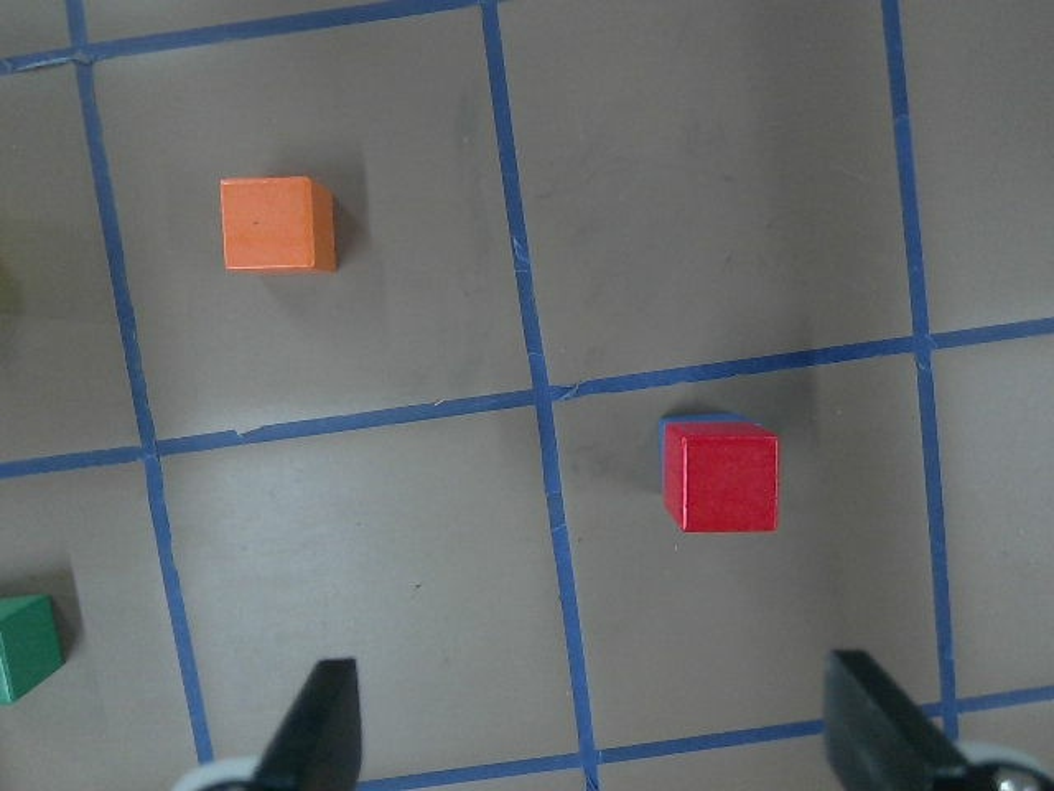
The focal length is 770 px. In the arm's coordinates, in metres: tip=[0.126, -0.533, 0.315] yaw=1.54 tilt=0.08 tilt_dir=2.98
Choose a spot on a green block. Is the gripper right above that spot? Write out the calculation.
Green block: at (30, 655)
Going straight down, the gripper lands at: (546, 471)
Offset right in the picture ≈ -0.313 m
Offset up in the picture ≈ -0.103 m
Picture right, in the arm's axes = (cos(yaw), sin(yaw)) = (cos(1.54), sin(1.54)) = (0.031, 1.000)
Picture up, in the arm's axes = (-sin(yaw), cos(yaw)) = (-1.000, 0.031)
Move = offset right × picture right + offset up × picture up = -0.313 × (0.031, 1.000) + (-0.103) × (-1.000, 0.031) = (0.093, -0.316) m
Goal = tip + move = (0.126, -0.533) + (0.093, -0.316) = (0.219, -0.849) m
Distance to move = √(0.093² + (-0.316)²) = 0.329 m
Lined up (within 0.02 m)? 0.329 ≥ 0.02, so no
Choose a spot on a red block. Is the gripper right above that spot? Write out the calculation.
Red block: at (718, 460)
Going straight down, the gripper lands at: (546, 471)
Offset right in the picture ≈ 0.085 m
Offset up in the picture ≈ 0.017 m
Picture right, in the arm's axes = (cos(yaw), sin(yaw)) = (cos(1.54), sin(1.54)) = (0.031, 1.000)
Picture up, in the arm's axes = (-sin(yaw), cos(yaw)) = (-1.000, 0.031)
Move = offset right × picture right + offset up × picture up = 0.085 × (0.031, 1.000) + 0.017 × (-1.000, 0.031) = (-0.014, 0.086) m
Goal = tip + move = (0.126, -0.533) + (-0.014, 0.086) = (0.112, -0.447) m
Distance to move = √((-0.014)² + 0.086²) = 0.087 m
Lined up (within 0.02 m)? 0.087 ≥ 0.02, so no
